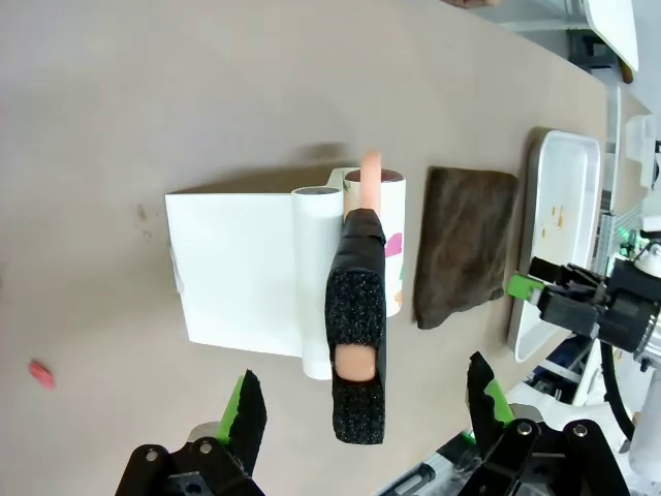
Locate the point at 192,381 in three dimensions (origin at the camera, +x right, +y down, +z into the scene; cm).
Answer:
(-10.3, 9.5, 25.5)

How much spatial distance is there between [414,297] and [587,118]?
53.4cm

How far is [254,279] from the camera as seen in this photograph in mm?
214

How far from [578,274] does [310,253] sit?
0.352 m

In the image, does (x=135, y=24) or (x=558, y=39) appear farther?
(x=558, y=39)

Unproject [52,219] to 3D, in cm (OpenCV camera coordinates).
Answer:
(-16.2, -2.0, 17.6)

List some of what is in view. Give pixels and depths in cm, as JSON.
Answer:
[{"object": "pink scrap", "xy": [41, 375], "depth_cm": 18.7}, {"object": "white stand", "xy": [239, 269], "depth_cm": 21.4}, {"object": "black handle", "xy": [356, 342], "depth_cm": 12.9}]

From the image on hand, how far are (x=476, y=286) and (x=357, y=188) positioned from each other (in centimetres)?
25.5

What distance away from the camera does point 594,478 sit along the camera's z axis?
0.201 ft

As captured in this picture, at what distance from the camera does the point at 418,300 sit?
36.9 cm

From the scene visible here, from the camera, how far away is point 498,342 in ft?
1.711

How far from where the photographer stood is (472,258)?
39.3 centimetres

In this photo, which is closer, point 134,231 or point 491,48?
point 134,231

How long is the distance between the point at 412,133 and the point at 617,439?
32.41 inches

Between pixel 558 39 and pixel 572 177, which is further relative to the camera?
pixel 558 39

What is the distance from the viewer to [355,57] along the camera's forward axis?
263 millimetres

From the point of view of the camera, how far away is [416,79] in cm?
30.3

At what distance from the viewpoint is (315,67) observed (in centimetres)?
24.7
